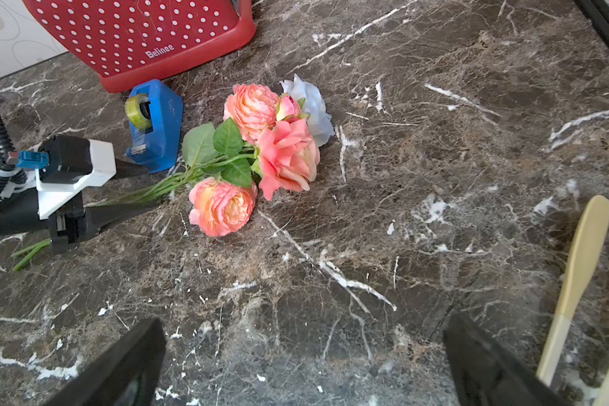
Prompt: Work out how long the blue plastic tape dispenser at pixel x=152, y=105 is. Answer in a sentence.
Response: In the real world, the longest dimension of the blue plastic tape dispenser at pixel x=152, y=105 is about 0.122m.

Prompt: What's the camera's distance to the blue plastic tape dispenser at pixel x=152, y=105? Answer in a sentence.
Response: The blue plastic tape dispenser at pixel x=152, y=105 has a depth from the camera of 0.410m.

